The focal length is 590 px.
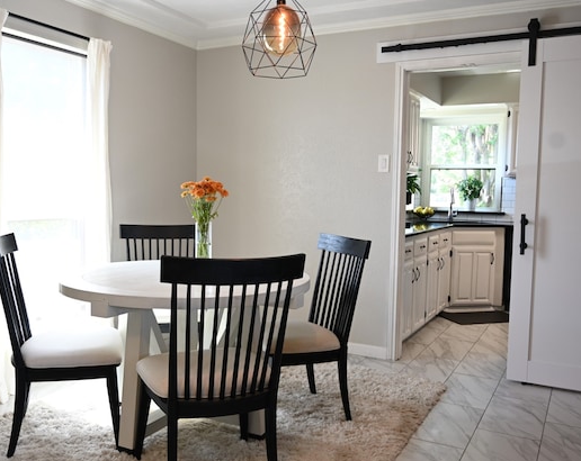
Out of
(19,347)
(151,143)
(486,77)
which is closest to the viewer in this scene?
(19,347)

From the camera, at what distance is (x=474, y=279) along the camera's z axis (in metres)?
5.95

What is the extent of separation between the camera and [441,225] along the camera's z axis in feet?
18.7

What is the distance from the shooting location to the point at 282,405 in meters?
3.22

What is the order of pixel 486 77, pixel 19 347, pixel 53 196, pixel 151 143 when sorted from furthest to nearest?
pixel 486 77
pixel 151 143
pixel 53 196
pixel 19 347

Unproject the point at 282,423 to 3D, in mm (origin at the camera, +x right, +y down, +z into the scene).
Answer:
(-43, 973, 2984)

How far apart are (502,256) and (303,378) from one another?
10.4 feet

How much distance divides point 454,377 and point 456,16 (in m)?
2.37

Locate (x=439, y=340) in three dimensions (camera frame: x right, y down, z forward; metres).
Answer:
(1.19, 0.88, 4.80)

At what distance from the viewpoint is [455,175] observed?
22.6 ft

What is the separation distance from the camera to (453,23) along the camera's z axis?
3996 mm

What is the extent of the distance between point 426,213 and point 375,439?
152 inches

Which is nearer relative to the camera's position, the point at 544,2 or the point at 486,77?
the point at 544,2

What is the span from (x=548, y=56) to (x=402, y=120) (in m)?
0.98

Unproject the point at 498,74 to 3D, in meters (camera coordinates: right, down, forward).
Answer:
(2.18, -1.64, 6.34)

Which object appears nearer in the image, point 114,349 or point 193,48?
point 114,349

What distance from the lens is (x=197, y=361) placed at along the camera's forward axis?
2293mm

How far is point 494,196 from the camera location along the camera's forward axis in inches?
264

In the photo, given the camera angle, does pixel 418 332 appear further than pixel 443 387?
Yes

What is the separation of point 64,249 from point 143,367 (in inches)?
63.2

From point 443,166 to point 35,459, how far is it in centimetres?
554

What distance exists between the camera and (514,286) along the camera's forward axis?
377cm

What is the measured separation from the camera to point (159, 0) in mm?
3891
